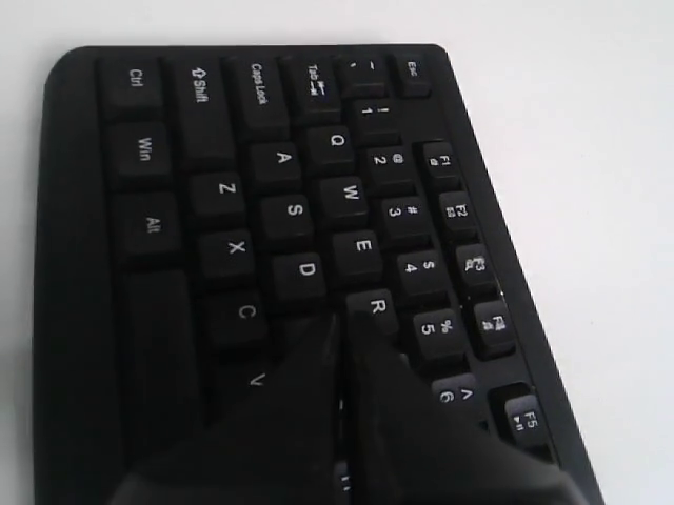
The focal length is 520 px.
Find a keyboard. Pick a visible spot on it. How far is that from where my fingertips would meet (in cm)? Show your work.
Where the fingertips would meet: at (343, 376), depth ≈ 12.0 cm
Keyboard: at (210, 189), depth ≈ 15.4 cm
Forward = object depth - fingertip depth = 15.4 - 12.0 = 3.4 cm
Right of the fingertips ≈ -3.9 cm
Down from the fingertips ≈ -4.6 cm
Distance = sqrt(forward^2 + right^2 + down^2) = sqrt(3.4^2 + (-3.9)^2 + (-4.6)^2) = 6.9 cm
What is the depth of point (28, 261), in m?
0.151
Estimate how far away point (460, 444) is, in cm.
6.4
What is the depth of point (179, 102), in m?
0.163
